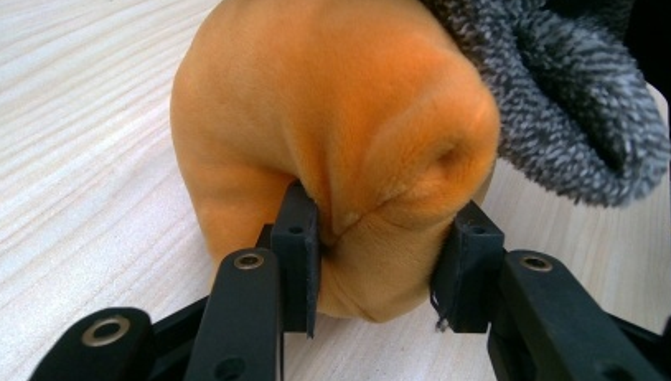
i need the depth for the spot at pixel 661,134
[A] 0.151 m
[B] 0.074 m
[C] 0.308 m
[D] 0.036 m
B

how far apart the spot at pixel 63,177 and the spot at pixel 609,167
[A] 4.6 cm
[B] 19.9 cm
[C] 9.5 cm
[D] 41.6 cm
B

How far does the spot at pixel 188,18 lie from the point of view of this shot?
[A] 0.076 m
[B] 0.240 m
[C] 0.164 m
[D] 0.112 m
B

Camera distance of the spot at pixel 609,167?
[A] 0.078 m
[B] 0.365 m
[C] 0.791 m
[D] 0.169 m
A

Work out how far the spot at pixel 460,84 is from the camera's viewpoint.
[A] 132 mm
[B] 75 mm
B

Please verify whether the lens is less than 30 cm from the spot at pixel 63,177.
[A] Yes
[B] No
A

